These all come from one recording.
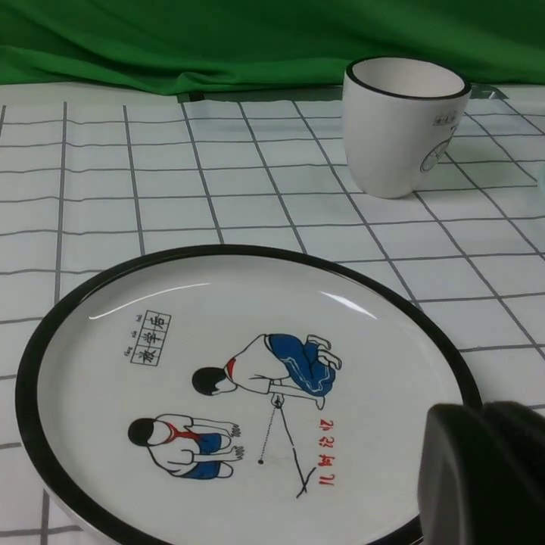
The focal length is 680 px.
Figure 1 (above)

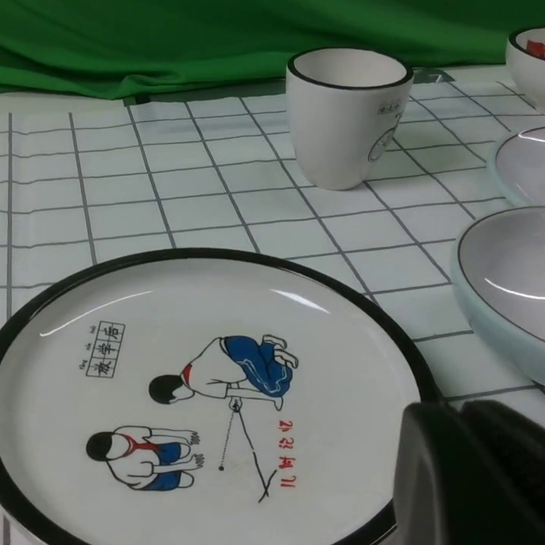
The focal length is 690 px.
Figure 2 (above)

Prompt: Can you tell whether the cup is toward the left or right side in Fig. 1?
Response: right

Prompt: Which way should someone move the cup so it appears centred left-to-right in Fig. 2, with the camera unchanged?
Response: left

